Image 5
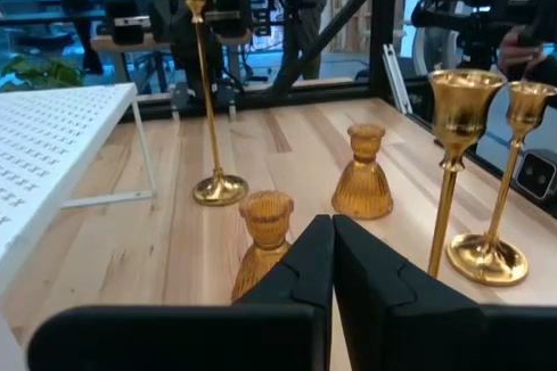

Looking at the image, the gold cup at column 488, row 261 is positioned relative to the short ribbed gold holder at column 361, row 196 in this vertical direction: down.
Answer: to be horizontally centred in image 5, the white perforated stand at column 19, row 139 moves right.
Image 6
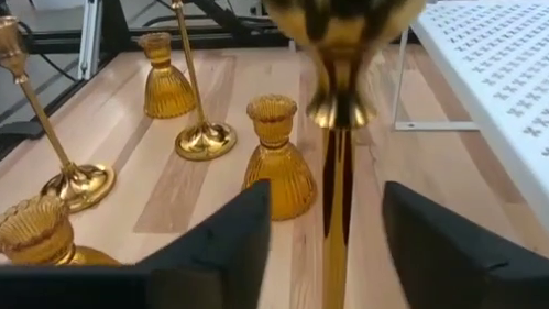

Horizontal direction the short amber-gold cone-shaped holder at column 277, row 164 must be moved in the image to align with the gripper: right.
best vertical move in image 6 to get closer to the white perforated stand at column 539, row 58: up
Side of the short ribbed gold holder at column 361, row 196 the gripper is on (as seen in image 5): left
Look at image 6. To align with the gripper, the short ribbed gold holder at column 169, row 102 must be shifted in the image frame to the right.
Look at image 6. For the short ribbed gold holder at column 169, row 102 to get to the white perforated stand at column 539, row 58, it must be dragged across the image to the right.
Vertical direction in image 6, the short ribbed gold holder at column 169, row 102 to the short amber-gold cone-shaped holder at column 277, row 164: down.
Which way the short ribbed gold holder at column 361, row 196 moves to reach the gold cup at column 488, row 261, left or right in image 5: right.
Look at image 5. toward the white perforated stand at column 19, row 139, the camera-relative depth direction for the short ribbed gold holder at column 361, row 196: closer
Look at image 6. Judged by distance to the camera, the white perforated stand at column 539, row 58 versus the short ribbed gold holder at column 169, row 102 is closer.
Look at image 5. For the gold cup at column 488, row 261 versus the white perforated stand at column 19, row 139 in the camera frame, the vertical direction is down.
